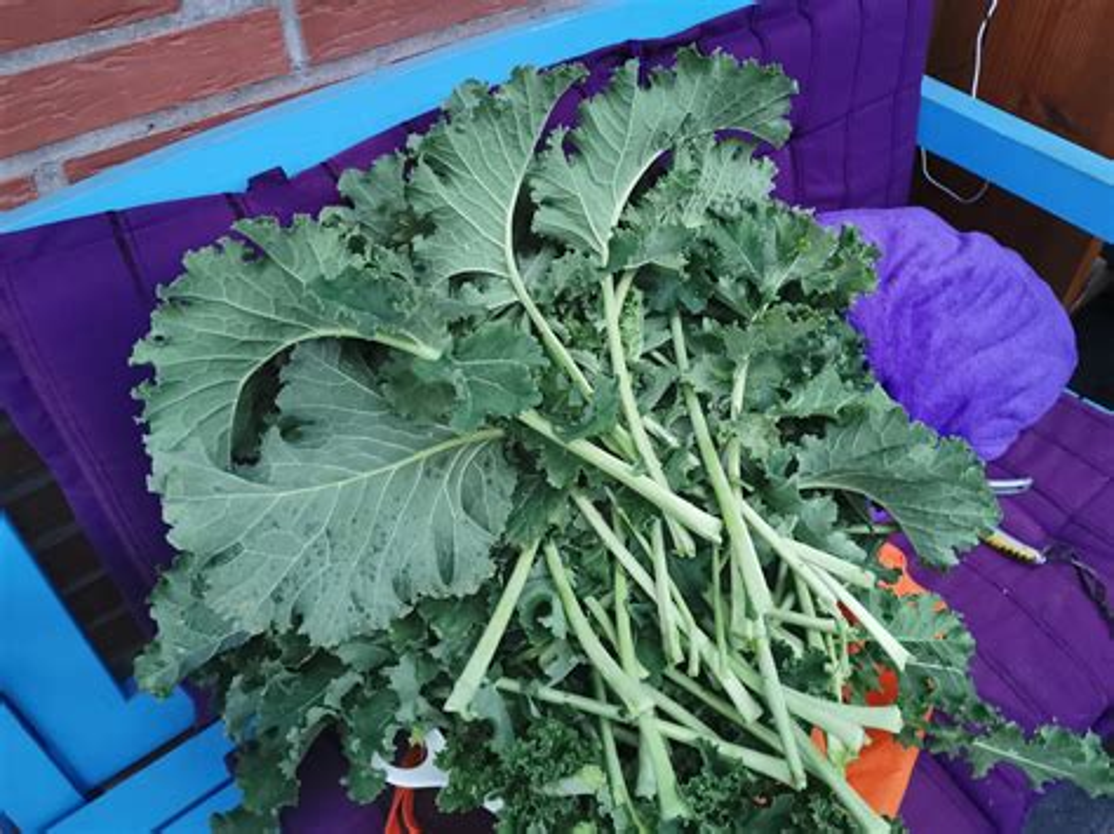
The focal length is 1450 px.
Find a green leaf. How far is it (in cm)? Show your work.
Pixel: (339, 508)
Endpoints: (175, 536), (513, 480)
Size in the image = sqrt((513 - 175)**2 + (536 - 480)**2) = 343 px
Physical size ~ 24.1 cm
Depth = focal length * physical size / size in the image = 1450 * 24.1 / 343 = 101.9 cm
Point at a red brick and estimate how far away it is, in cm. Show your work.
Pixel: (153, 142)
Endpoints: (66, 172), (306, 90)
Size in the image = sqrt((306 - 66)**2 + (172 - 90)**2) = 254 px
Physical size ~ 21.9 cm
Depth = focal length * physical size / size in the image = 1450 * 21.9 / 254 = 125.0 cm
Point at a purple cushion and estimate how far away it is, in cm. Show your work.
Pixel: (960, 327)
Endpoints: (866, 210), (1032, 421)
Size in the image = sqrt((1032 - 866)**2 + (421 - 210)**2) = 268 px
Physical size ~ 26.3 cm
Depth = focal length * physical size / size in the image = 1450 * 26.3 / 268 = 142.3 cm
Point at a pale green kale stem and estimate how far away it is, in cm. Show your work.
Pixel: (741, 553)
Endpoints: (675, 313), (802, 783)
Size in the image = sqrt((802 - 675)**2 + (783 - 313)**2) = 487 px
Physical size ~ 35.2 cm
Depth = focal length * physical size / size in the image = 1450 * 35.2 / 487 = 104.8 cm
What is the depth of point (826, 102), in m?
1.518
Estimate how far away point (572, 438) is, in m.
1.025
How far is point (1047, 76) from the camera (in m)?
1.875
